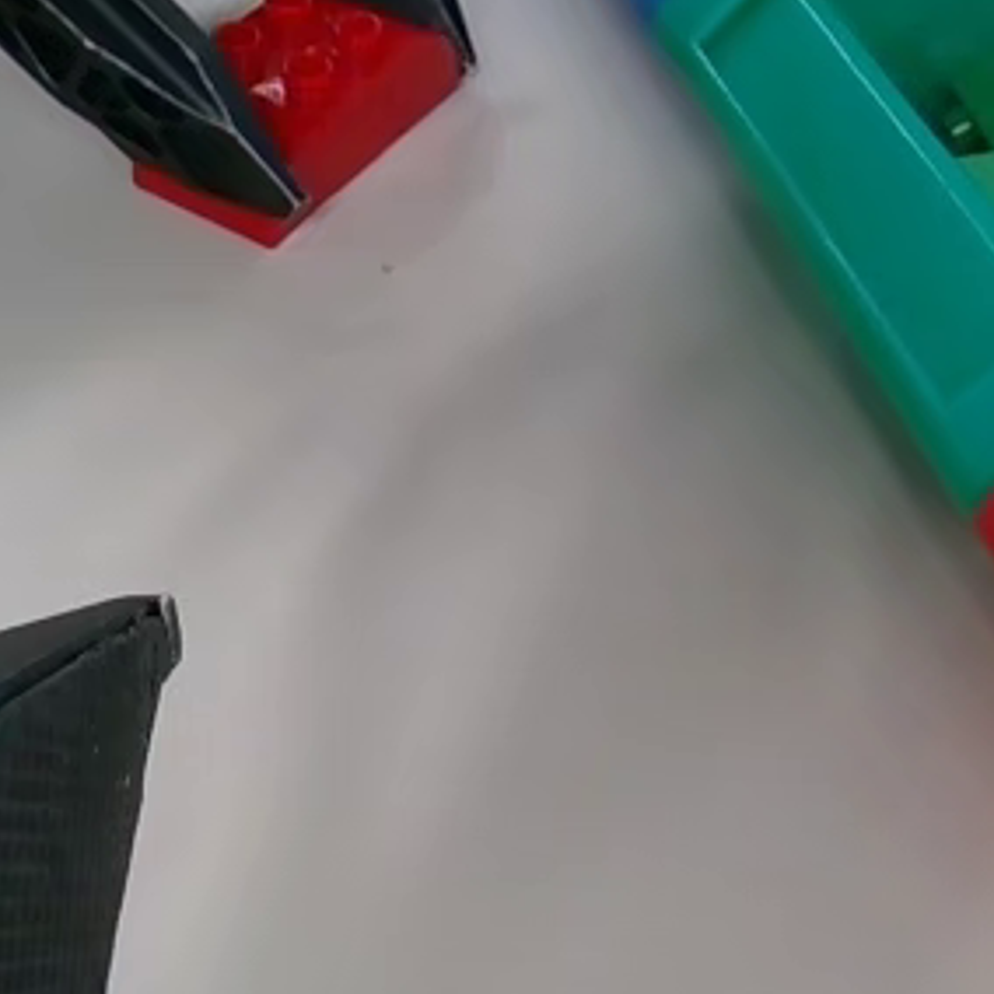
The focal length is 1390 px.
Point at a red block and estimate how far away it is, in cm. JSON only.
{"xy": [341, 82], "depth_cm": 24.6}
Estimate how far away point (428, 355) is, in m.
0.232
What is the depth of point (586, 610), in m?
0.206
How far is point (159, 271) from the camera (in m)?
0.234
